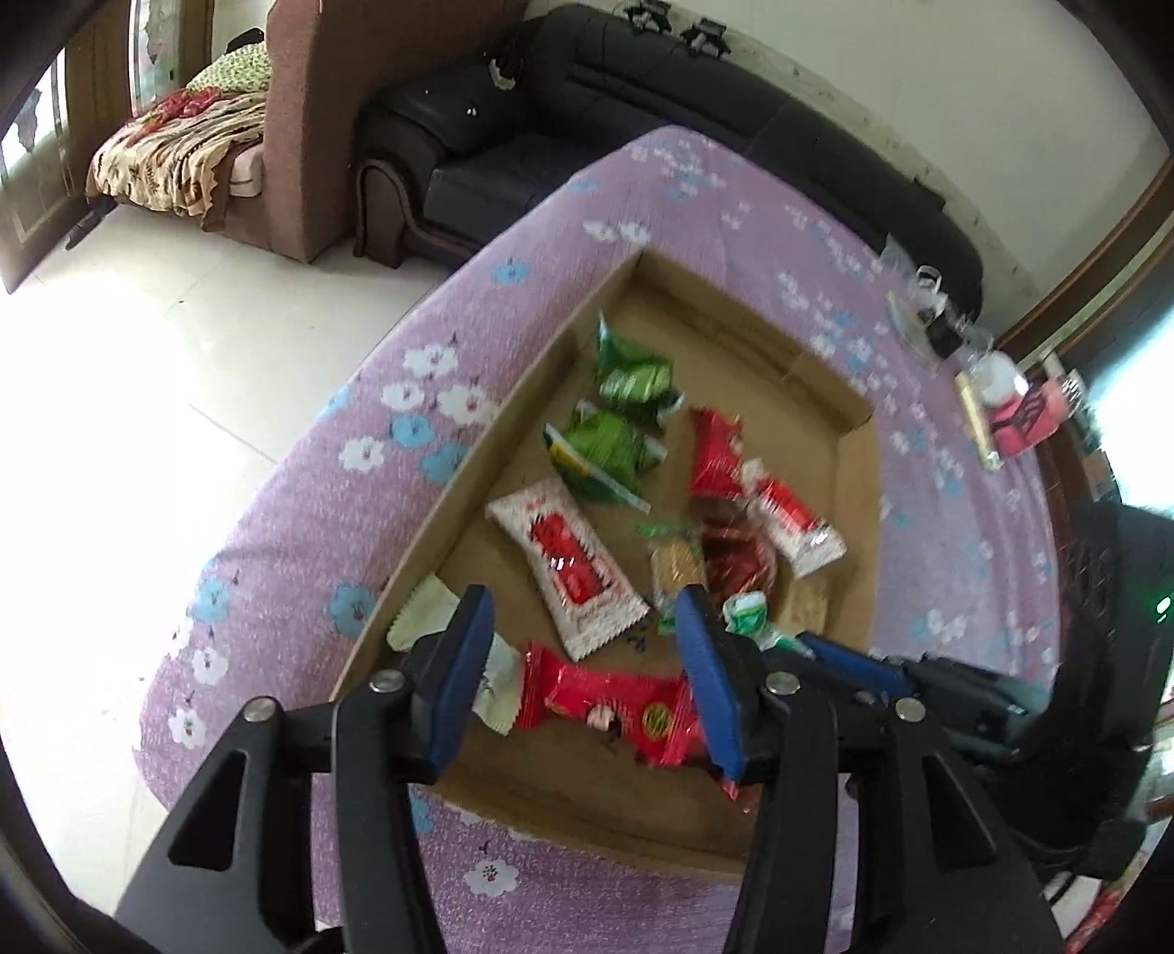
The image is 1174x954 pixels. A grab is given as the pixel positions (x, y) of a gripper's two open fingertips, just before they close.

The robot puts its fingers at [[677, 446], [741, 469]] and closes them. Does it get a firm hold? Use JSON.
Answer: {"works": true}

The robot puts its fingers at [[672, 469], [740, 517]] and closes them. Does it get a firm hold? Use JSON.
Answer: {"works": true}

